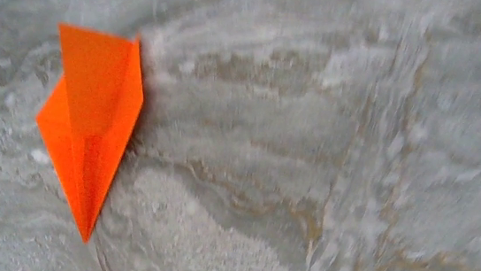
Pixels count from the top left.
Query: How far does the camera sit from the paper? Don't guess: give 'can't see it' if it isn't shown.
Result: The paper sits 31.9 cm from the camera.
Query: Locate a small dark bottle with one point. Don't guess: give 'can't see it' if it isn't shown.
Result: can't see it
